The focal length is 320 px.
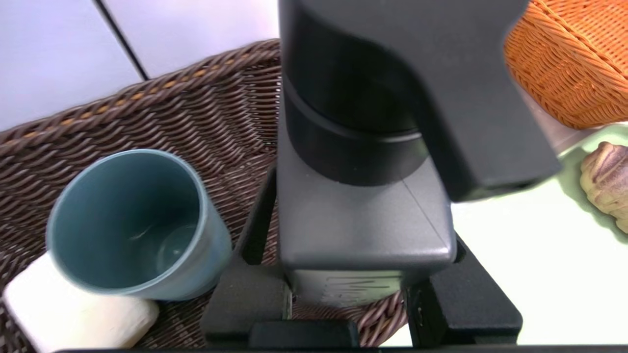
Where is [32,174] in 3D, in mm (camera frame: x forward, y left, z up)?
(192, 173, 3)

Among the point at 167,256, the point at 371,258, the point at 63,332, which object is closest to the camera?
the point at 371,258

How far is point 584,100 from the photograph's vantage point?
29.4 cm

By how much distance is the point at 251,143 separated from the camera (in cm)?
28.0

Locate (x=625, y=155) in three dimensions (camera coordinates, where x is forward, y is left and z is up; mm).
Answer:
(273, -272, 20)

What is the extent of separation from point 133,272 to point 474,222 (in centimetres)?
27.7

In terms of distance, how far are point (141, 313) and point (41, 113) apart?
0.137 meters

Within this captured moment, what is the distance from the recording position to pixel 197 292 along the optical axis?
0.691ft

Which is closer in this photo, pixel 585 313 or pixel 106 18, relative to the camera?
pixel 106 18

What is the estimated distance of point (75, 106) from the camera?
19.3cm

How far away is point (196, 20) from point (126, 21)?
0.125 feet

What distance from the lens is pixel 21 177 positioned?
0.625 feet

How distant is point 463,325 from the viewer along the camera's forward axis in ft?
0.228

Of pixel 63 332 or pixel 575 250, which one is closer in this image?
pixel 63 332

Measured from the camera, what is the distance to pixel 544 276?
265mm

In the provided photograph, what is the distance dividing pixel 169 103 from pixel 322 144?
175 millimetres

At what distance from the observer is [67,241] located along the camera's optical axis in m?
0.151
